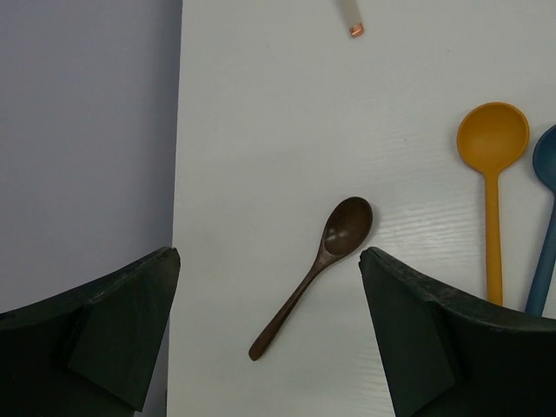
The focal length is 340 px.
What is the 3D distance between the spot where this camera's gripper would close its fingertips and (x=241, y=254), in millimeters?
167

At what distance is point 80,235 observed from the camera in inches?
11.71

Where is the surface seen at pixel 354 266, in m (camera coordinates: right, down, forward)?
(0.057, 0.041, 0.262)

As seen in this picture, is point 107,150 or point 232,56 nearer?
point 107,150

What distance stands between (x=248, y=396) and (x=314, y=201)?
17.5cm

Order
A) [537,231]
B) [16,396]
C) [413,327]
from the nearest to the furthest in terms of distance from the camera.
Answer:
[16,396] < [413,327] < [537,231]

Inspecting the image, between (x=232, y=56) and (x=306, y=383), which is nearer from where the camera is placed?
(x=306, y=383)

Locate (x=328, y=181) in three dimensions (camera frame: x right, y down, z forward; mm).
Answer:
(40, -27, 284)

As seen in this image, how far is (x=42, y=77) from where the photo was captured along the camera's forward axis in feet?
0.916

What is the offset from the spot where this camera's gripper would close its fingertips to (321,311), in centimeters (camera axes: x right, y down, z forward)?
(3.8, 6.1, 11.9)

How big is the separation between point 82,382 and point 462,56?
11.55 inches

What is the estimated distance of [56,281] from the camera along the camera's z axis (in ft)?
0.906

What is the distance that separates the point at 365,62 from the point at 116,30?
0.259 meters

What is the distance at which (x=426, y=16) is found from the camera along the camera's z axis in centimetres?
26.7

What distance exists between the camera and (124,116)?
0.350m

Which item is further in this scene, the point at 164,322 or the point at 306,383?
the point at 306,383

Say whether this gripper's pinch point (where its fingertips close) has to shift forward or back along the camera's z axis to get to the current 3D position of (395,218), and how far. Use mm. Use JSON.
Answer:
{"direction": "forward", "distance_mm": 104}

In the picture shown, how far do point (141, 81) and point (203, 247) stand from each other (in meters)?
0.200

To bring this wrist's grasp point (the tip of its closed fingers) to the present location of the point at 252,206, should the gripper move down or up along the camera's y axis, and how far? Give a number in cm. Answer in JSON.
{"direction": "up", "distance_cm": 2.3}

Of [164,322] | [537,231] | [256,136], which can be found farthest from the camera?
[256,136]

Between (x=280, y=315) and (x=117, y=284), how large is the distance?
0.192 m

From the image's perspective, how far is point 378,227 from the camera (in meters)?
0.259

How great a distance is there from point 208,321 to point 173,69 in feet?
0.968

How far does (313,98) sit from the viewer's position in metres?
0.303

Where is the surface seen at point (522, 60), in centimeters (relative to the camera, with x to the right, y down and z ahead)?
(16.6, -10.5, 23.0)

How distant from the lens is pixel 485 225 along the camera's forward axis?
22.3 centimetres

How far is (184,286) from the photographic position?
33.8 cm
